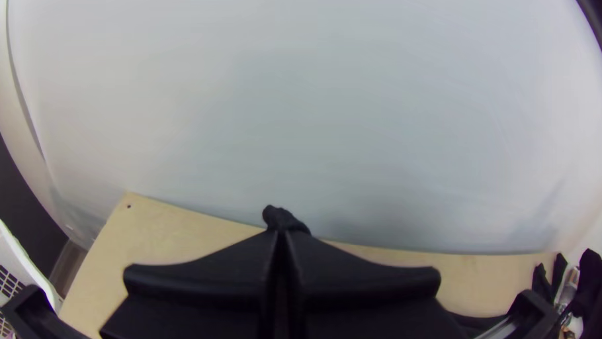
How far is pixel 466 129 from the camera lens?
207mm

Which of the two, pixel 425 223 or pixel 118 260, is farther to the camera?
pixel 425 223

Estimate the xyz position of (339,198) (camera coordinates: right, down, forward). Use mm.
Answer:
(48, 36, 282)

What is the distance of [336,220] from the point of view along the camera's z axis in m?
0.308

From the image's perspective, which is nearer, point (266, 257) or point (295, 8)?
point (266, 257)

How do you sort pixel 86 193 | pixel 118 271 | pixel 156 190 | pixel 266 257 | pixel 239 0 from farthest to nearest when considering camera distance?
pixel 86 193 > pixel 156 190 > pixel 118 271 > pixel 239 0 > pixel 266 257

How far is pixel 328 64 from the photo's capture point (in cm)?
18.1

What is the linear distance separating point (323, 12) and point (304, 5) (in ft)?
0.052

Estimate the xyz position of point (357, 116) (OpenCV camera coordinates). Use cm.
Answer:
(5.5, -5.1, 21.2)

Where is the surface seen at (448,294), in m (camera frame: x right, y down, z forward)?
(0.226, 0.182, 0.249)

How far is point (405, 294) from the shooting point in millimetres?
40

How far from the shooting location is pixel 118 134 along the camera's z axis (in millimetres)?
231

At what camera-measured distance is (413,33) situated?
0.154 m

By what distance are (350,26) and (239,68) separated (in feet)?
0.340

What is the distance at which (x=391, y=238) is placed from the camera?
0.330 meters

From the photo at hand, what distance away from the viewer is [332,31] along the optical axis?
162mm

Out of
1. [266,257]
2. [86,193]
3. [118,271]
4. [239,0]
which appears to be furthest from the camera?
[86,193]

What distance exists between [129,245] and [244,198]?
181 millimetres

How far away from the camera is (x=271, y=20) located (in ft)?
0.513

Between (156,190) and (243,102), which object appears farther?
(156,190)

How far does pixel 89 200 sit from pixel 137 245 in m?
0.269

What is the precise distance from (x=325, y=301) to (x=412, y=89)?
207 mm

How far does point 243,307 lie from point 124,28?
10.22 inches
